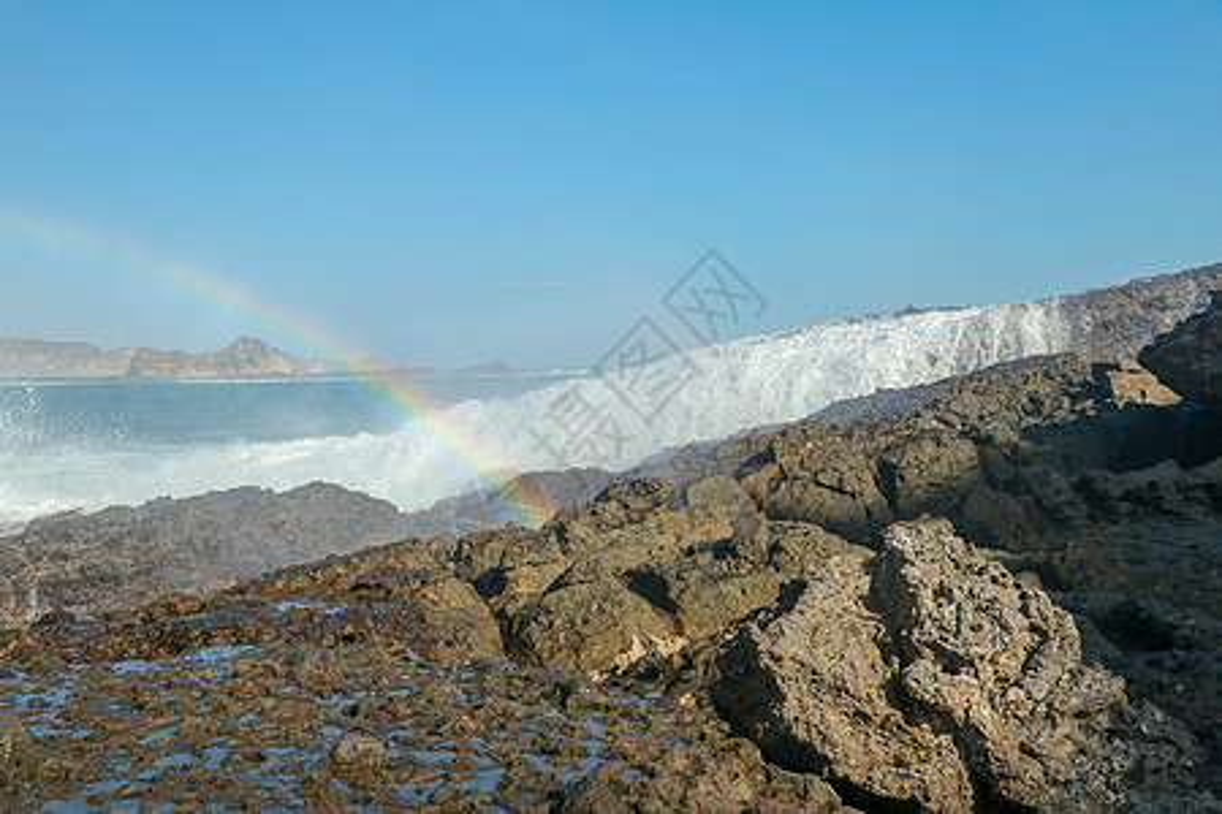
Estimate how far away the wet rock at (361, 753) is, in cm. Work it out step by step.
Endpoints: (329, 752), (386, 753)
Physical span ~ 32.5 cm
Apparent span = sqrt((386 - 329)**2 + (753 - 752)**2) = 57 px
Focal length ~ 890 px
Depth = focal length * physical span / apparent span = 890 * 32.5 / 57 = 507.5 cm
